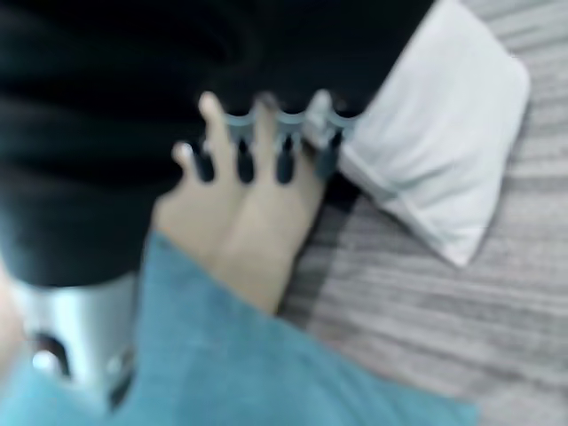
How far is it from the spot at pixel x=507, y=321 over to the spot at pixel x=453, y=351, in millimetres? Roughly 64 millimetres.
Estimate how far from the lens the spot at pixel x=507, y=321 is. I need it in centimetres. Looks like 29.5 centimetres.
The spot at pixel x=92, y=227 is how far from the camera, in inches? Roughly 2.7 inches.
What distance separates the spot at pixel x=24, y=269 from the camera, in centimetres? Looks like 7.2 centimetres.
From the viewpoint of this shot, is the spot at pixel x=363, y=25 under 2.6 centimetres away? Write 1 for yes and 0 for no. 0
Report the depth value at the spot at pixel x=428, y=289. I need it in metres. 0.359 metres, roughly.
